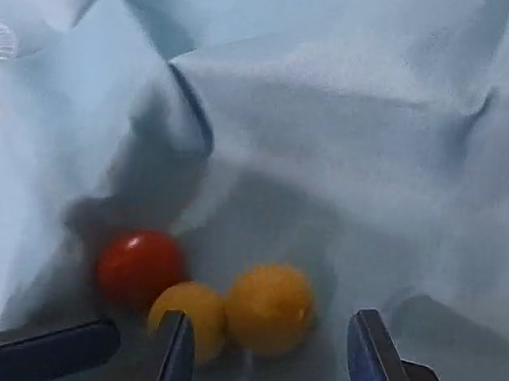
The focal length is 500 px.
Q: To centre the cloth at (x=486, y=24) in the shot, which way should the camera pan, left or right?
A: right
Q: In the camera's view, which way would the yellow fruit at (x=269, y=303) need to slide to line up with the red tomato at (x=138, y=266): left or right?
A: left
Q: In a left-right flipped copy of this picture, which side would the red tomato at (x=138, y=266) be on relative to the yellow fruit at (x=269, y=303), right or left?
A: right
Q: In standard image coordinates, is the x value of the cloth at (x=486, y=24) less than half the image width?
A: no
